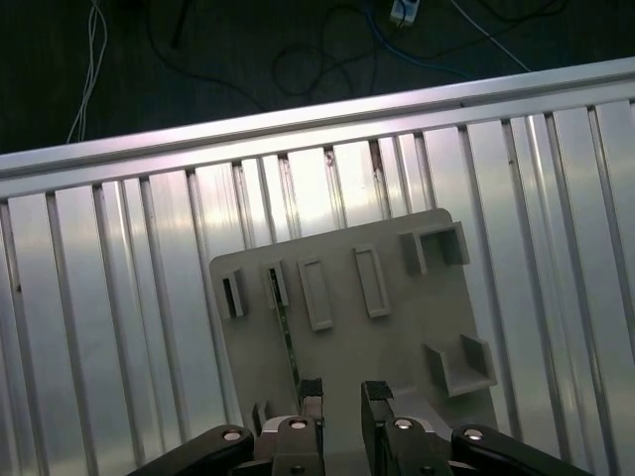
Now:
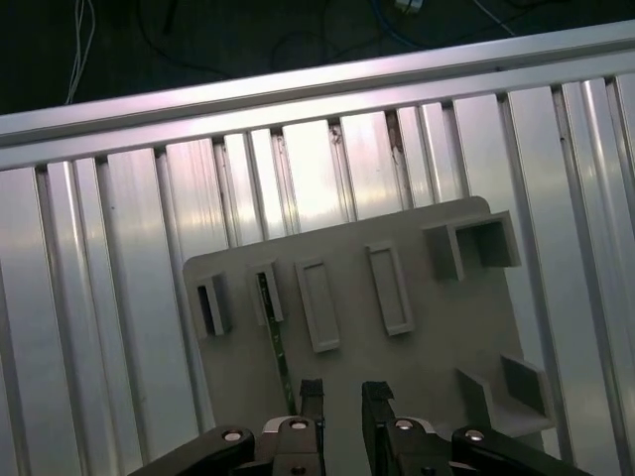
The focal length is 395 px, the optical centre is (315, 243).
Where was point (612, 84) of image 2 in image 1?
[551, 118]
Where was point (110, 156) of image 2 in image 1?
[151, 176]
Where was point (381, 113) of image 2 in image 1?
[365, 142]
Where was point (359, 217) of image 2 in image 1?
[348, 225]
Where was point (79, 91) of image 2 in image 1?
[92, 98]
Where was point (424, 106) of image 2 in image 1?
[400, 136]
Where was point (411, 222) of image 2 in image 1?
[388, 229]
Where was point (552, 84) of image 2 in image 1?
[502, 119]
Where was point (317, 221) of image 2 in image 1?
[315, 226]
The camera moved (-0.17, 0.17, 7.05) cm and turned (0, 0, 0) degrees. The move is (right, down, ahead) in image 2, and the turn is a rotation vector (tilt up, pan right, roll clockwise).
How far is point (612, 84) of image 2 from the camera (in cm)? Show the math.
Same point in image 1: (551, 118)
Lens distortion: small
Corrected for the turn = (551, 118) rotated by (0, 0, 0) degrees = (551, 118)
Parallax in x = 551 − 612 = -61 px
Pixels from centre = 551 − 315 = 236 px
Depth = (focal length × move right − pixels from centre × move ahead) ÷ parallax = (395 × (-0.17) − 236 × 7.05) ÷ (-61) = (-67.15 − 1663.8) ÷ (-61) = -1730.95 ÷ (-61) = 28.4 cm
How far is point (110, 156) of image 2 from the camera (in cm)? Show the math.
Same point in image 1: (151, 176)
Lens distortion: small
Corrected for the turn = (151, 176) rotated by (0, 0, 0) degrees = (151, 176)
Parallax in x = 151 − 110 = 41 px
Pixels from centre = 151 − 315 = -164 px
Depth = (focal length × move right − pixels from centre × move ahead) ÷ parallax = (395 × (-0.17) − (-164) × 7.05) ÷ 41 = (-67.15 − (-1156.2)) ÷ 41 = 1089.05 ÷ 41 = 26.6 cm
